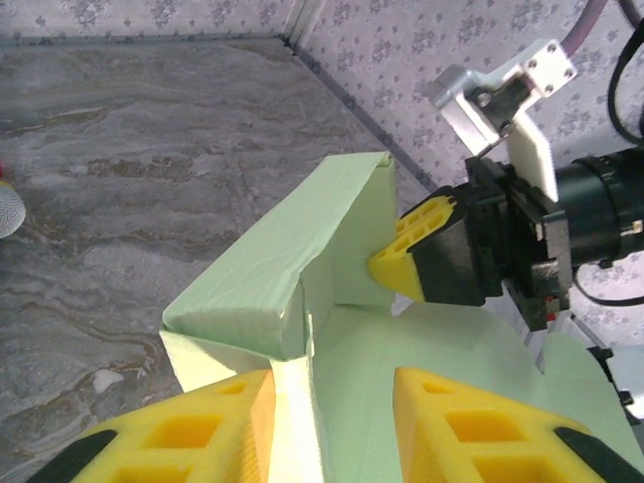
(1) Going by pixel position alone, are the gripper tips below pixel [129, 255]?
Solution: Yes
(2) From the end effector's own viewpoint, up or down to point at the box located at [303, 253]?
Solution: Up
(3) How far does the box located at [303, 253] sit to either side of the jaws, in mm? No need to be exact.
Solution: Left: 9 millimetres
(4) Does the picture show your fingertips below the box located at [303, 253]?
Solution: Yes
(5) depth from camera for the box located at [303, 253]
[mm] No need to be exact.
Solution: About 116 millimetres
